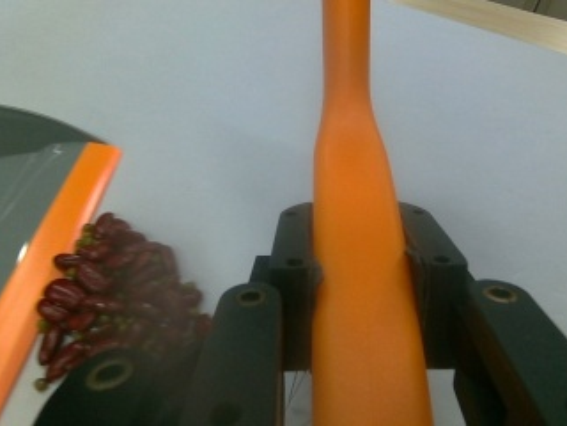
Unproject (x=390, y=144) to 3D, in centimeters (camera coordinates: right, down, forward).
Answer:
(5.9, -3.7, 20.6)

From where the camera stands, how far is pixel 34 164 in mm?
209

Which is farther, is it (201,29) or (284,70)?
(201,29)

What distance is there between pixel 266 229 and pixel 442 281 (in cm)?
10.9

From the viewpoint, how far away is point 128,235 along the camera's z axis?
0.172 m

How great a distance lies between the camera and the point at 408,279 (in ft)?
0.265

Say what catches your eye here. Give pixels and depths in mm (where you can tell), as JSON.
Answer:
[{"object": "beans", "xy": [110, 284], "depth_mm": 155}, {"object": "orange handle", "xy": [353, 178]}]

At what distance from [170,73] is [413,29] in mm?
179

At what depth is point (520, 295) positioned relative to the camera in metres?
0.066

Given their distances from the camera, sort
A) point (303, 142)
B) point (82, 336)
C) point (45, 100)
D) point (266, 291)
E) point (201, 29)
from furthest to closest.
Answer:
1. point (201, 29)
2. point (45, 100)
3. point (303, 142)
4. point (82, 336)
5. point (266, 291)

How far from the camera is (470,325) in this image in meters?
0.066

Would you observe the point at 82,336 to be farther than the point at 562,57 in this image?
No

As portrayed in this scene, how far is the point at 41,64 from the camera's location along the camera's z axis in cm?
26.9

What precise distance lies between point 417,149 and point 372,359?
0.156 m

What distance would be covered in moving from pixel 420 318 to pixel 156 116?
0.199 m

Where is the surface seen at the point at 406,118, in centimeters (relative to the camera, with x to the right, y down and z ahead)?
(7.2, -5.5, 21.9)

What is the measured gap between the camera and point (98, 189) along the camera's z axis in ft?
0.641

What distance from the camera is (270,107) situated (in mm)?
230
